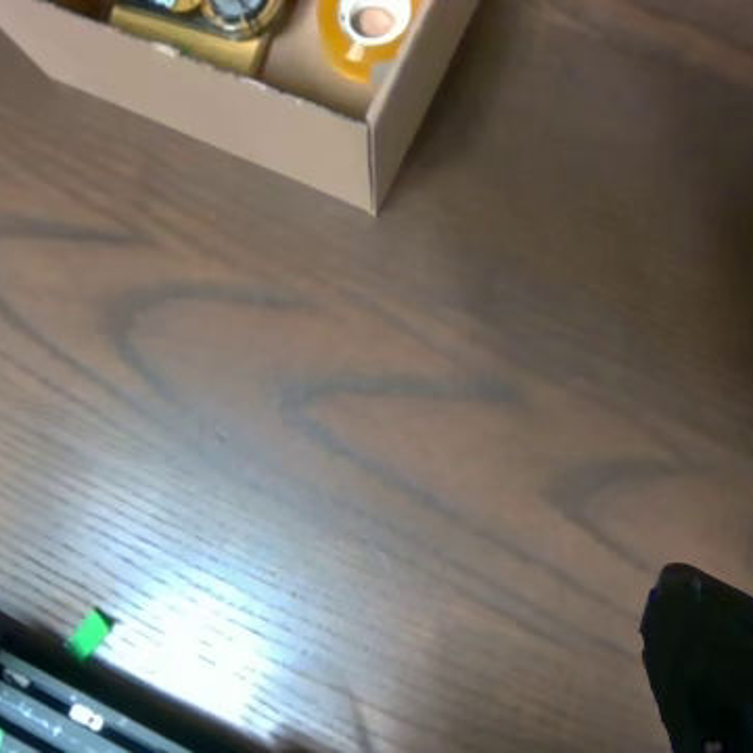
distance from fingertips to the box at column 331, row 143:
21.2 centimeters.
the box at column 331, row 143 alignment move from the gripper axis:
0.7 centimeters right and 4.3 centimeters up.
